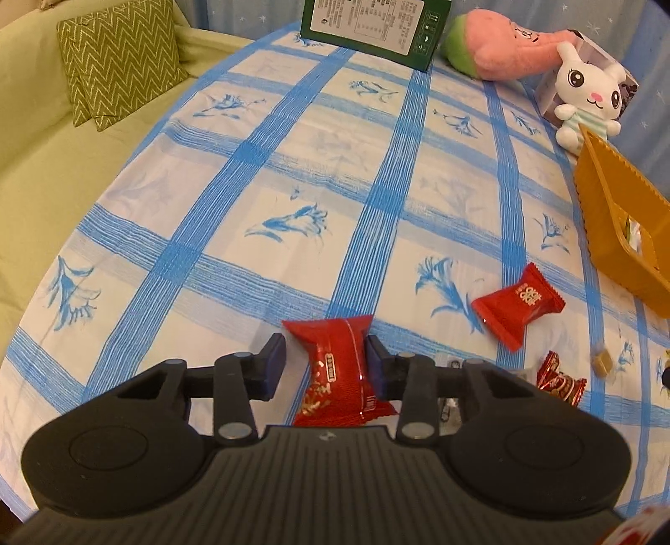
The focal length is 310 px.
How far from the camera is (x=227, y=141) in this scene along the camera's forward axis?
246mm

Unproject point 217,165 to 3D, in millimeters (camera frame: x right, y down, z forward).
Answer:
(-88, -80, 232)

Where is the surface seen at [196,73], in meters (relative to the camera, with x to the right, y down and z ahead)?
(-0.450, -0.660, 0.861)

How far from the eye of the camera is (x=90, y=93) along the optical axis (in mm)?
626

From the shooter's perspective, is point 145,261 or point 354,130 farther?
point 354,130

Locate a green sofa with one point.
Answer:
[42, 159]

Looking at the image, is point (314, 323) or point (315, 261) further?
point (315, 261)

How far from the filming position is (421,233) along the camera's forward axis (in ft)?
0.748

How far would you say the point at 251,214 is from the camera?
0.214 metres

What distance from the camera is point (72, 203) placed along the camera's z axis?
588 mm

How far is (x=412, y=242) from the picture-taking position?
223mm

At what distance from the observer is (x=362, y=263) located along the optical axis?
20.7cm

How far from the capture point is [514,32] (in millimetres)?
339

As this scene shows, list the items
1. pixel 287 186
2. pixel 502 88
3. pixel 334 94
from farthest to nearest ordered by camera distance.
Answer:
1. pixel 502 88
2. pixel 334 94
3. pixel 287 186

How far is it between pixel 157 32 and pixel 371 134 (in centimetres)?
93.6

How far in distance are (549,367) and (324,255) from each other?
0.183 meters

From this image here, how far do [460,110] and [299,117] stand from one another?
8.47 inches

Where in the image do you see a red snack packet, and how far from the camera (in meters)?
(335,369), 0.137 meters

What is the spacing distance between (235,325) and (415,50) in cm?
43.0
